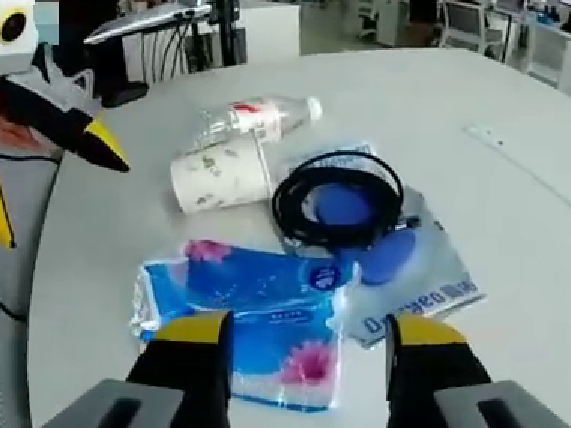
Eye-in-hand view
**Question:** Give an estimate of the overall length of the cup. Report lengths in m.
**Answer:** 0.081 metres.

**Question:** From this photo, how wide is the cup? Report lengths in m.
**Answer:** 0.053 metres.

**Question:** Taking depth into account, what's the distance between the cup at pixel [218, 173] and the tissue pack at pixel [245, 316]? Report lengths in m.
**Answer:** 0.128 metres.

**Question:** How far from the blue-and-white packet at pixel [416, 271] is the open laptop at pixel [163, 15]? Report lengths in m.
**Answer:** 0.605 metres.

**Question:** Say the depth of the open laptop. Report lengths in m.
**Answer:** 0.515 metres.

